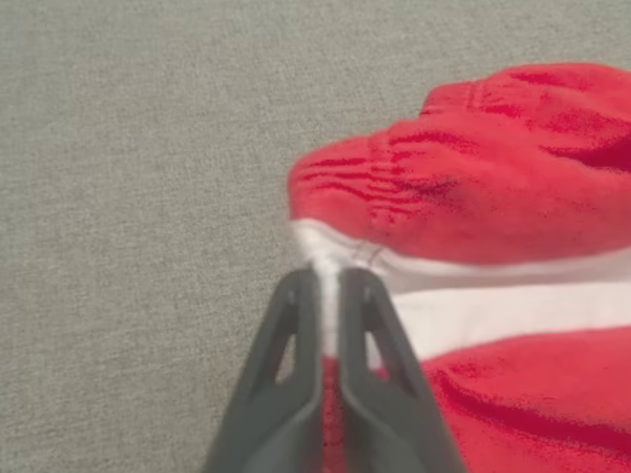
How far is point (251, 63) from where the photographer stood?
0.276 meters

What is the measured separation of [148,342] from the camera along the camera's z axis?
8.00 inches

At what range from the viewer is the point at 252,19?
0.294 m

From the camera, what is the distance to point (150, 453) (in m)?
0.186

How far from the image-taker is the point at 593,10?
300 millimetres

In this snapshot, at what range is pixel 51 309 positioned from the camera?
209 mm

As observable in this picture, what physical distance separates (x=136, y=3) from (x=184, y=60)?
4.9 centimetres

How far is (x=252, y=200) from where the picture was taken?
234mm

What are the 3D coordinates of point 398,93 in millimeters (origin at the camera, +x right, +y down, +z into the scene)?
(31, -54, 264)

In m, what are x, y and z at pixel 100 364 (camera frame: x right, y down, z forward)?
(-0.060, 0.036, 0.199)

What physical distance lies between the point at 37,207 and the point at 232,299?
0.243 ft

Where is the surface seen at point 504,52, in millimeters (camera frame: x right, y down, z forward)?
(76, -74, 280)

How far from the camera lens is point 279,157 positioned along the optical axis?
9.65 inches

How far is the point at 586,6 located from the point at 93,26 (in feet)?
0.690

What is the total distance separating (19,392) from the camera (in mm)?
194
